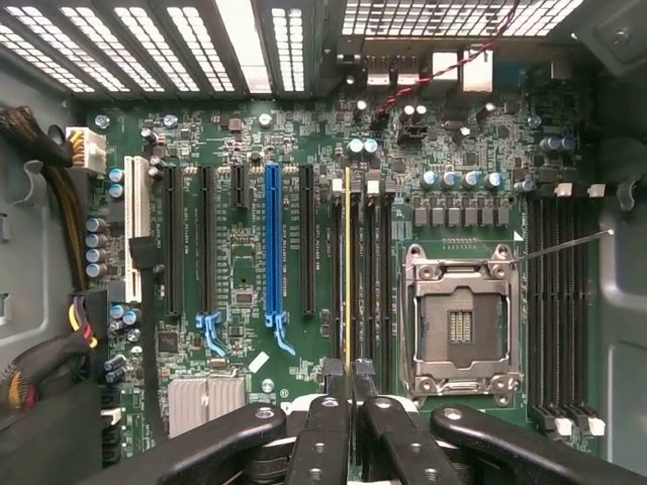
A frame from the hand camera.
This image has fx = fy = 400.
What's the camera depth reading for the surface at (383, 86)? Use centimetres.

23.6cm.

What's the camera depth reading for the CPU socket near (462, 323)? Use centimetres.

24.9cm.

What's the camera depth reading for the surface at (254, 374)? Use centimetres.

24.7cm.

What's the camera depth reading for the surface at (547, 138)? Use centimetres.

24.8cm.

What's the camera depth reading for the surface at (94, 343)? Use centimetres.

20.2cm.

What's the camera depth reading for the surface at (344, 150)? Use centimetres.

24.9cm.

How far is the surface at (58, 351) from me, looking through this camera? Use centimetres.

18.2cm.

